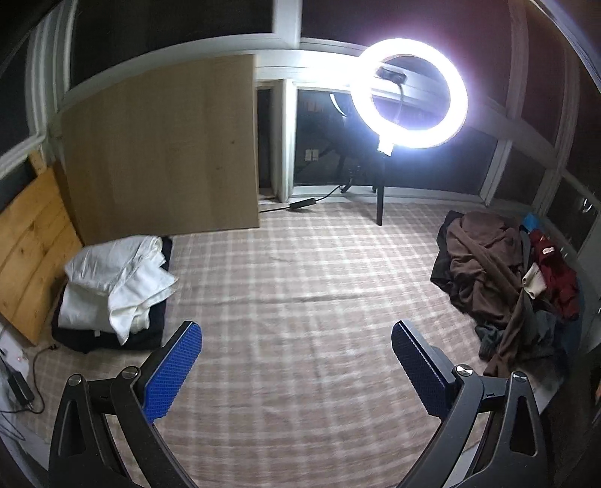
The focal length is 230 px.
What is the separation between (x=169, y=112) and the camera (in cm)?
37.2

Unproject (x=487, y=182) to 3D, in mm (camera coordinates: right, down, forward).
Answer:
(837, -322, 727)

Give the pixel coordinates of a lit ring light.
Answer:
[409,94]

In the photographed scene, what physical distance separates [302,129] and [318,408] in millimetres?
626

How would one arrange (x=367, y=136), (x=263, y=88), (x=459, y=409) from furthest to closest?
(x=367, y=136), (x=263, y=88), (x=459, y=409)

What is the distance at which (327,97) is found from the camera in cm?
50.0

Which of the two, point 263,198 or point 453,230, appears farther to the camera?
point 263,198

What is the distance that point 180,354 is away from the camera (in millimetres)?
85

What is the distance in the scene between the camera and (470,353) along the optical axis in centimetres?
31.3

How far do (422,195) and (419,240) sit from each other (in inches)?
11.48

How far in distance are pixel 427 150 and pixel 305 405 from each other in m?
0.80

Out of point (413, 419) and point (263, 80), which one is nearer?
point (413, 419)

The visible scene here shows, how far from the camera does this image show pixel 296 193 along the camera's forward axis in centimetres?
66.1

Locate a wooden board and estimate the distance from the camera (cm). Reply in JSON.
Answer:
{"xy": [162, 149], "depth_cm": 41.2}

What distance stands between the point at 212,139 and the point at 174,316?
0.36m

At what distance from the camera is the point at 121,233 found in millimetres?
488

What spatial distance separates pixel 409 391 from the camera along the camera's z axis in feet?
0.91

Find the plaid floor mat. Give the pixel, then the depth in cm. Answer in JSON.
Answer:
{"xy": [300, 285], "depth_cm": 42.8}

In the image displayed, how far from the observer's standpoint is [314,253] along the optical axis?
493 mm

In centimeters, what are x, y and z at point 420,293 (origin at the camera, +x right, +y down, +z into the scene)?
(25.1, 7.8, 42.0)
